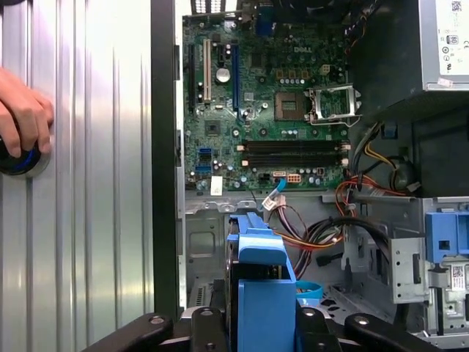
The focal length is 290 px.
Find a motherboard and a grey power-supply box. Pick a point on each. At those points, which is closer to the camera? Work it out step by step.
Motherboard: pixel (251, 136), depth ≈ 40.7 cm
Grey power-supply box: pixel (409, 60), depth ≈ 29.8 cm
Compare the depths: 29.8 < 40.7
Answer: grey power-supply box
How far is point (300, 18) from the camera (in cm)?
36.4
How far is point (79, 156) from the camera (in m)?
0.407
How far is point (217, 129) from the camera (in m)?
0.403
